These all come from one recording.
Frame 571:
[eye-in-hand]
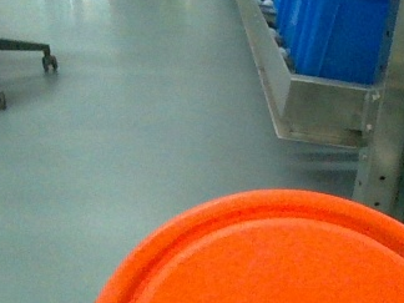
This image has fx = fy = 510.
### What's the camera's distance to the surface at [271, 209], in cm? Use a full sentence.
The range from the camera to the surface at [271, 209] is 6.9 cm.

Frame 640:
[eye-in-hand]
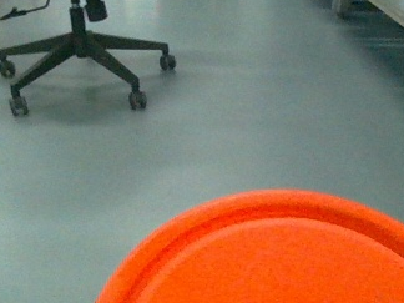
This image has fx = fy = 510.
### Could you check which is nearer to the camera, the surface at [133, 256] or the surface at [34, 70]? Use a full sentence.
Measured from the camera, the closer of the surface at [133, 256] and the surface at [34, 70] is the surface at [133, 256].

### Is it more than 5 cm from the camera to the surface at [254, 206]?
yes

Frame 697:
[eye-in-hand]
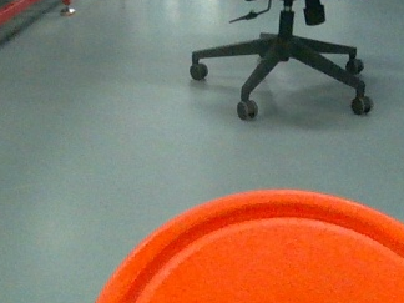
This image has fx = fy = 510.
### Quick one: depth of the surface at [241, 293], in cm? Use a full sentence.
From the viewpoint of this photo, the surface at [241, 293] is 6.8 cm away.

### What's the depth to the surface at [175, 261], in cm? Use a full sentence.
Measured from the camera, the surface at [175, 261] is 6.9 cm away.

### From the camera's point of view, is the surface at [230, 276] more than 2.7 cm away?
yes

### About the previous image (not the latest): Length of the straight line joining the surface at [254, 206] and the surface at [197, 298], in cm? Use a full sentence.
The real-world distance between the surface at [254, 206] and the surface at [197, 298] is approximately 1.5 cm.

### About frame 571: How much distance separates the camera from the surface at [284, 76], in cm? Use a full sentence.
The surface at [284, 76] sits 83.4 cm from the camera.

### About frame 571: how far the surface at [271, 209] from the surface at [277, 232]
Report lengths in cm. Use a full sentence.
The vector from the surface at [271, 209] to the surface at [277, 232] has a length of 0.3 cm.

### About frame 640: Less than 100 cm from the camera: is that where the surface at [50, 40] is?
no

